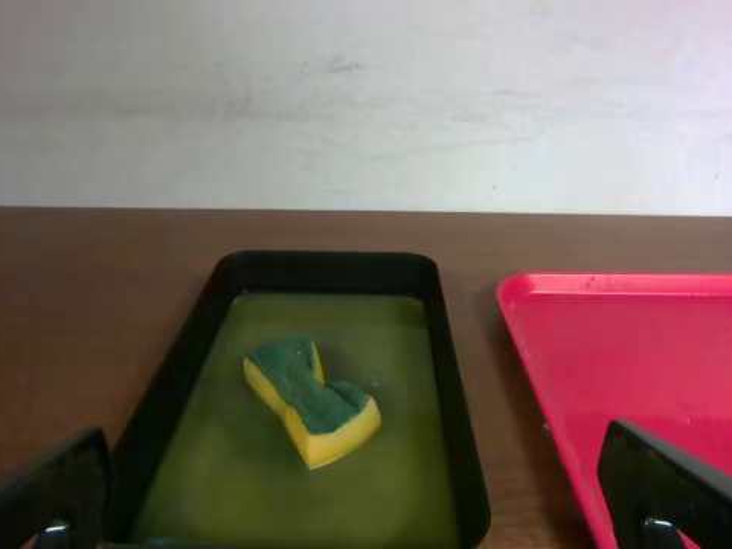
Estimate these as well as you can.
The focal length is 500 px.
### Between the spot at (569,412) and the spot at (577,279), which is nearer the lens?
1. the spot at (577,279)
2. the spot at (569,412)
2

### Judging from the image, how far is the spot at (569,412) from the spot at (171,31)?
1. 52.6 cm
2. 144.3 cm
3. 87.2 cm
1

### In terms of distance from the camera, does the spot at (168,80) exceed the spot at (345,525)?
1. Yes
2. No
1

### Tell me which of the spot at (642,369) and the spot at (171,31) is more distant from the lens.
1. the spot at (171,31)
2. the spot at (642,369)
1

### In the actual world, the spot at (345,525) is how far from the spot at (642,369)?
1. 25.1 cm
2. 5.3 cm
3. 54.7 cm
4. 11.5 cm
1

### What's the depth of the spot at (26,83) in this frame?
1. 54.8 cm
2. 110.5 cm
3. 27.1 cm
1

